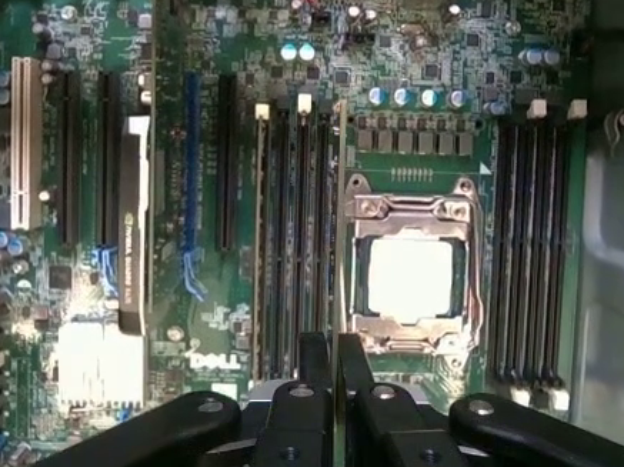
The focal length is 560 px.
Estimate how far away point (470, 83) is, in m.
0.29
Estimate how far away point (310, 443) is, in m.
0.09
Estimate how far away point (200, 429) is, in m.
0.09
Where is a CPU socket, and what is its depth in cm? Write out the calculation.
Location: (417, 243)
Endpoints: (414, 196), (414, 352)
Size in the image = 352 - 196 = 156 px
True size ≈ 8.2 cm
Depth = focal length × true size / size in the image = 560 × 8.2 / 156 = 29.4 cm
